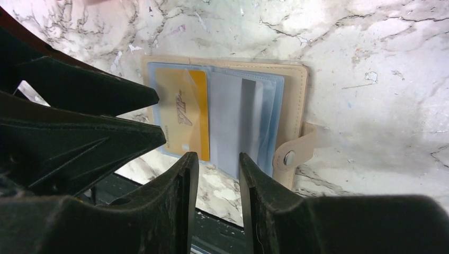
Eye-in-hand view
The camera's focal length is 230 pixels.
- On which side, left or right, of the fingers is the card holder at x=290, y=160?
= right
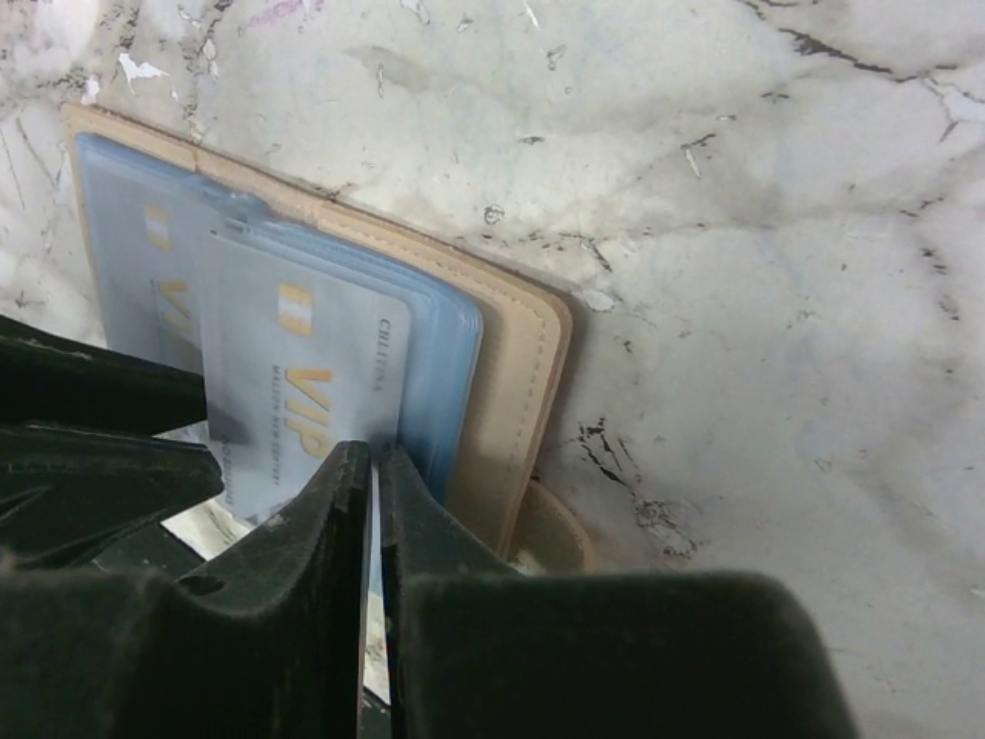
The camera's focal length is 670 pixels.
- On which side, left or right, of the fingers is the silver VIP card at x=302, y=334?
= left
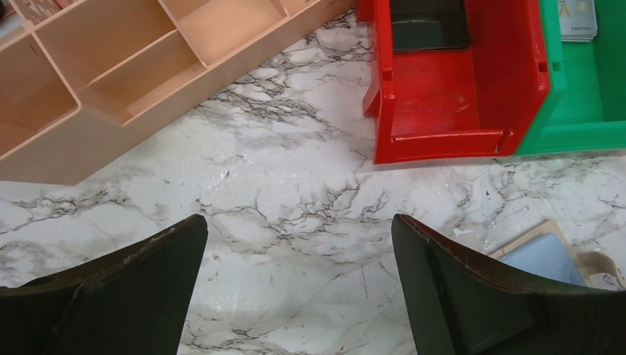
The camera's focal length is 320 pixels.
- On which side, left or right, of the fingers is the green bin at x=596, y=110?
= right
